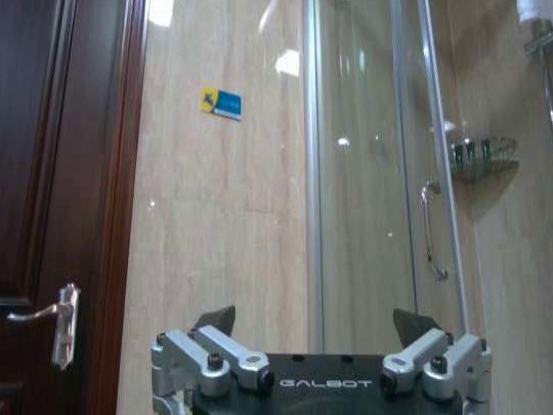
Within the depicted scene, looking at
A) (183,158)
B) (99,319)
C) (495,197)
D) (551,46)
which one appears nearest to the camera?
(99,319)

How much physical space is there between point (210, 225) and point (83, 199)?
0.328m

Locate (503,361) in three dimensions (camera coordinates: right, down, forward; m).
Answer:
(0.891, 0.453, 1.250)

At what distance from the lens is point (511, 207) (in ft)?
4.199

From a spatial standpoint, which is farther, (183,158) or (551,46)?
(551,46)

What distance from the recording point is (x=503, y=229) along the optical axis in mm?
1302

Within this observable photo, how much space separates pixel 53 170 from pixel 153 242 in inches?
11.55

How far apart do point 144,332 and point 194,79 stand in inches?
21.33

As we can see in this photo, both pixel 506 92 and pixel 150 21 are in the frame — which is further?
pixel 506 92

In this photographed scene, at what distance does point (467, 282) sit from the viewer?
134.1cm

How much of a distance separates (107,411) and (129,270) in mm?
235

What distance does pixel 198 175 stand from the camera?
3.115 ft

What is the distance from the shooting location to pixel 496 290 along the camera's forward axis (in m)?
1.303

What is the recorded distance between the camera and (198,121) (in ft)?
3.218

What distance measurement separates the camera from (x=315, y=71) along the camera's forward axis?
1.135m

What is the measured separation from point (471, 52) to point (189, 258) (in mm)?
1442

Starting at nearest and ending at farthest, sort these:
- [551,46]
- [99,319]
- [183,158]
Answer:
[99,319] < [183,158] < [551,46]

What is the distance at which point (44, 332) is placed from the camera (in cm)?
82.6

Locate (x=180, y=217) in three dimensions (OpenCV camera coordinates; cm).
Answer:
(-25.3, 2.0, 90.8)

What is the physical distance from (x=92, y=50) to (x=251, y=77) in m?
0.453

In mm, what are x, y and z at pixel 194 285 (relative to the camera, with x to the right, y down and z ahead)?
(-213, 152, 889)

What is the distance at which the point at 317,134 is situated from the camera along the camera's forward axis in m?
1.100

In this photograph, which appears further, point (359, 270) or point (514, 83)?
point (514, 83)
